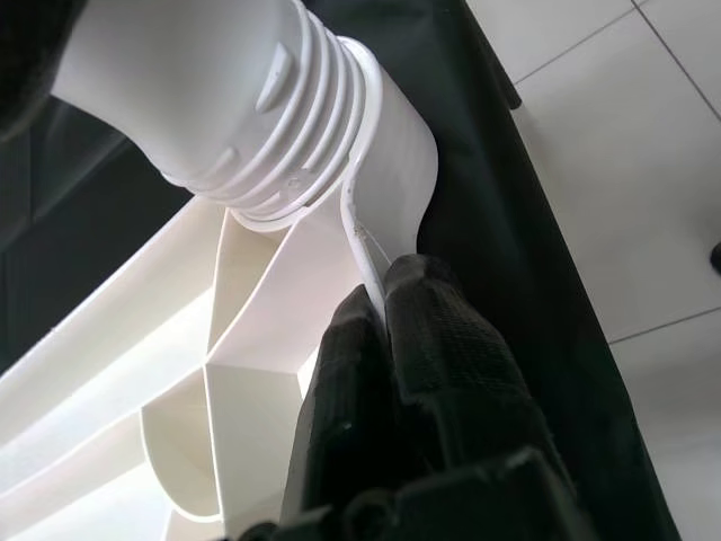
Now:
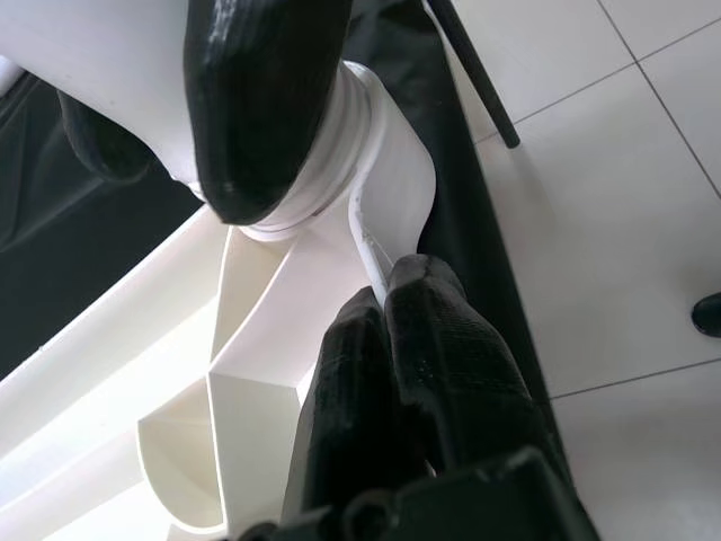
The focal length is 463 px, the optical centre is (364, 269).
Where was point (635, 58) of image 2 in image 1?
[636, 3]
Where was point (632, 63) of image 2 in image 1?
[633, 9]
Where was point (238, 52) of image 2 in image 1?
moved
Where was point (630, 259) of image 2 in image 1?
[641, 210]
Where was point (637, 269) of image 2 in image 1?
[648, 219]
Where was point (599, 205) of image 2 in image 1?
[607, 158]
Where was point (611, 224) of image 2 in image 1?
[619, 176]
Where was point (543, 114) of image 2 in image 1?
[545, 71]
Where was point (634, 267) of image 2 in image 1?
[646, 217]
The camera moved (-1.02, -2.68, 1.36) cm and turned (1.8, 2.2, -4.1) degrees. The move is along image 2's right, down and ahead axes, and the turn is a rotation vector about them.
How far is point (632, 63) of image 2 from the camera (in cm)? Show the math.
In image 1: (633, 9)
Lens distortion: small
With the camera's turn undone = (633, 9) rotated by (-1.8, -2.2, 4.1) degrees = (622, 52)
Parallax in y = 52 - 63 = -11 px
Pixels from centre = 52 - 269 = -217 px
Depth = (focal length * move down - pixels from centre * move ahead) / parallax = (463 * (-2.68) - (-217) * 1.36) / (-11) = (-1240.84 - (-295.12)) / (-11) = -945.72 / (-11) = 86.0 cm
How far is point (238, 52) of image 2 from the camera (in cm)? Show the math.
In image 1: it moved, so can't triangulate
Estimated depth ~ 7.2 cm
